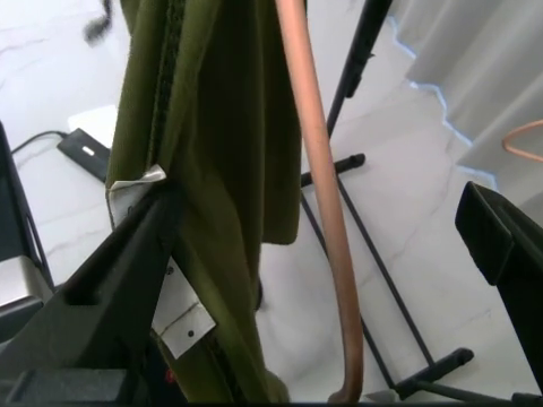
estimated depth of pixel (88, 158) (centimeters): 121
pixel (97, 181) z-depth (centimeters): 121
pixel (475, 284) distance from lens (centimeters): 116
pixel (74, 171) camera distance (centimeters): 122
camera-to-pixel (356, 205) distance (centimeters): 126
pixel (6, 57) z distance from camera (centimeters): 135
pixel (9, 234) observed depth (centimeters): 44
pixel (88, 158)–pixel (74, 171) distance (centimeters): 7
